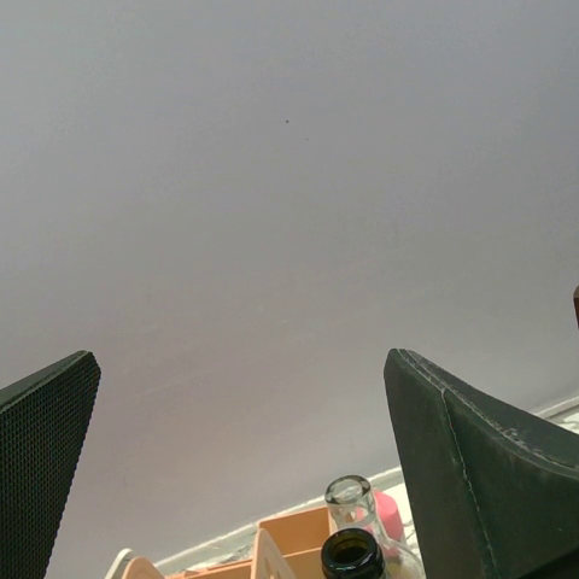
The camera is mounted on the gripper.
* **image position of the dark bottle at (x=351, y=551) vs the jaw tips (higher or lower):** Lower.
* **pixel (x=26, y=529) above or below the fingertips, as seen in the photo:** Below.
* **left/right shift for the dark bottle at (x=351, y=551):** 4.7 cm right.
